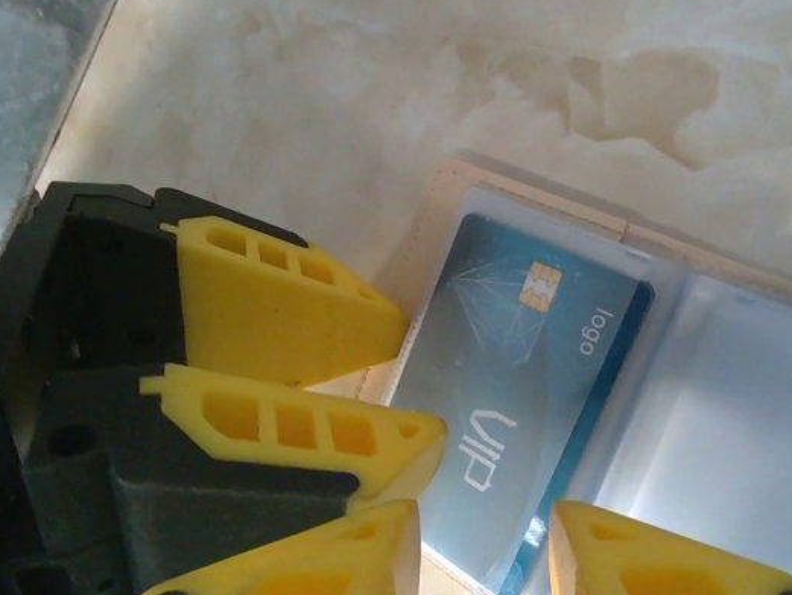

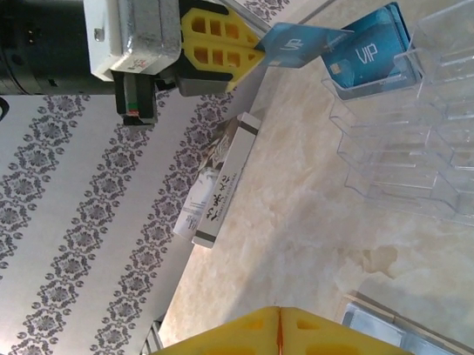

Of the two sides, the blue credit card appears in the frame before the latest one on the right.
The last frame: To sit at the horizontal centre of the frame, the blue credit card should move left.
